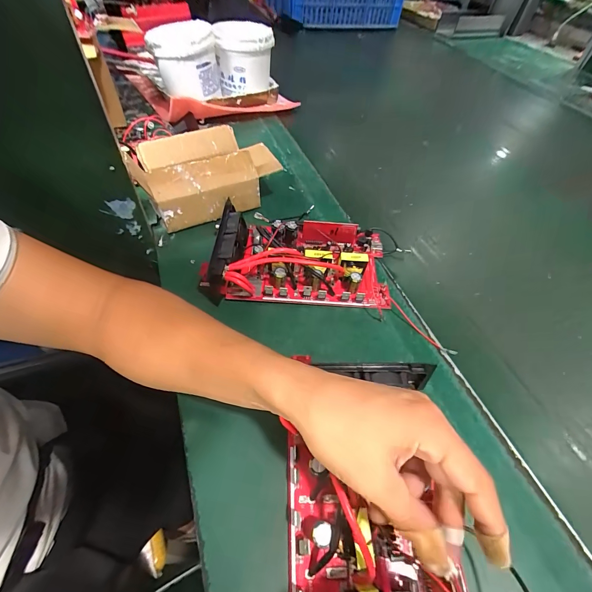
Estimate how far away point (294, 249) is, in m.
0.362
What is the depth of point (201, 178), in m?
0.430
